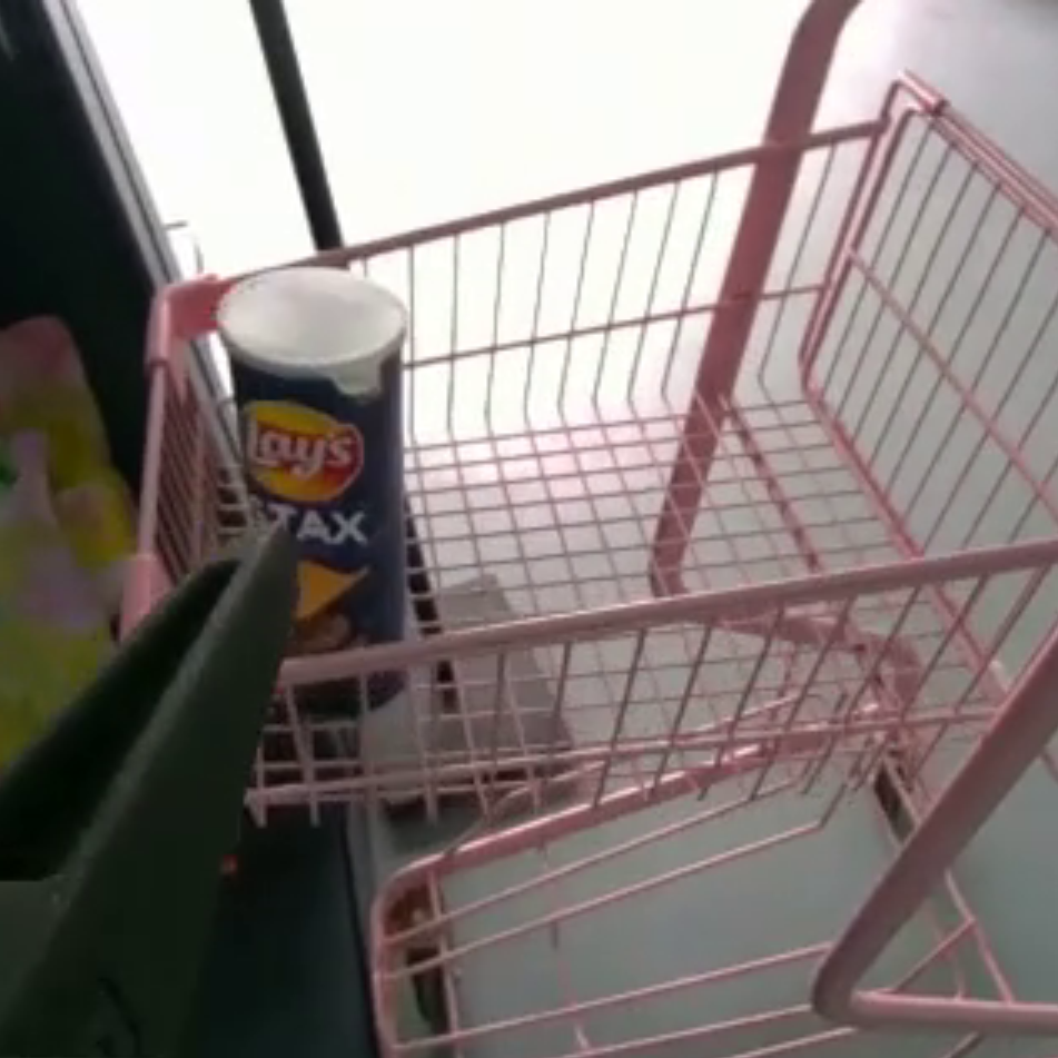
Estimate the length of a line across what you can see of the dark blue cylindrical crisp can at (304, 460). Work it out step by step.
Real size ≈ 6.2 cm
Endpoints: (245, 470), (403, 444)
Size in pixels = √((403 - 245)² + (470 - 444)²) = 160 px
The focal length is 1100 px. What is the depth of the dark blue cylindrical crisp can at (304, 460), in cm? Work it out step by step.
Distance = focal length × real size / size in pixels = 1100 × 6.2 / 160 = 42.6 cm
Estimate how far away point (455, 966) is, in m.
1.062
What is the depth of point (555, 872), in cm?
111.2
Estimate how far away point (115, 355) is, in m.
0.644
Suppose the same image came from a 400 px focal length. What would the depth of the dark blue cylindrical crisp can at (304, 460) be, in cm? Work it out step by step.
Distance = focal length × real size / size in pixels = 400 × 6.2 / 160 = 15.5 cm
